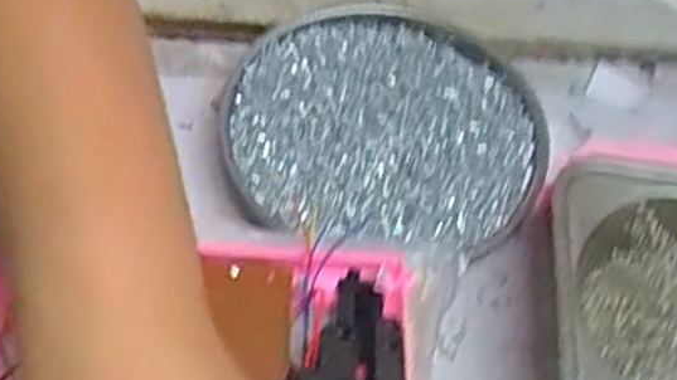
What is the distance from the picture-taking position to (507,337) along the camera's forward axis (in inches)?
14.53

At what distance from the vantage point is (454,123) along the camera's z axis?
1.322 feet

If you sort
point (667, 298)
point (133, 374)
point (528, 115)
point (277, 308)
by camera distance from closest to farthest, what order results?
point (133, 374) → point (277, 308) → point (667, 298) → point (528, 115)

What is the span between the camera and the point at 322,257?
0.330m

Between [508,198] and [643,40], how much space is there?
0.127m

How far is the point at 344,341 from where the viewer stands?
0.996ft

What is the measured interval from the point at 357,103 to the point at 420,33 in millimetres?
51

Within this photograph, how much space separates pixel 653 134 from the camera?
445 mm

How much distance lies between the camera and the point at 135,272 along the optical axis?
0.205 meters

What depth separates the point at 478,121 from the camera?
0.404 metres

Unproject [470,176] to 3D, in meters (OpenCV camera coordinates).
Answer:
(0.055, -0.005, 0.388)

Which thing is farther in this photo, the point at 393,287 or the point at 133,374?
the point at 393,287

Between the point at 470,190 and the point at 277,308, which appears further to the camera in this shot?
the point at 470,190

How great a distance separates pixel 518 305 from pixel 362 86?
4.57 inches

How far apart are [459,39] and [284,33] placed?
0.080 meters

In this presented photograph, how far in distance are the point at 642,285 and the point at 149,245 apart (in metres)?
0.225

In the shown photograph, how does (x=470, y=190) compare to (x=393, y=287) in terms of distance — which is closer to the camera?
(x=393, y=287)

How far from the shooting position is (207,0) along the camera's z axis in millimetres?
442

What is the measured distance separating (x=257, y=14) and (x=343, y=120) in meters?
0.076

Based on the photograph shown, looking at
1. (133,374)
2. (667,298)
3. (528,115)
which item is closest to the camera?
(133,374)

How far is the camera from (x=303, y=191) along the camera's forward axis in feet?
1.253

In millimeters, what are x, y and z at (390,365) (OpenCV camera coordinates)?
(17, 59, 308)

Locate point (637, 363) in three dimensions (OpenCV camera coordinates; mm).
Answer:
(111, 65, 349)
